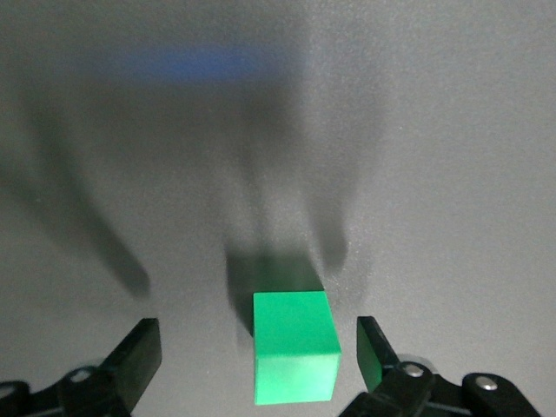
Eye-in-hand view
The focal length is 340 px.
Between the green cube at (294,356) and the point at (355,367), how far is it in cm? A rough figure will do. Estimated: 8 cm.
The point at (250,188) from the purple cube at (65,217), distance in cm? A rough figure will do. I can't see the purple cube here.
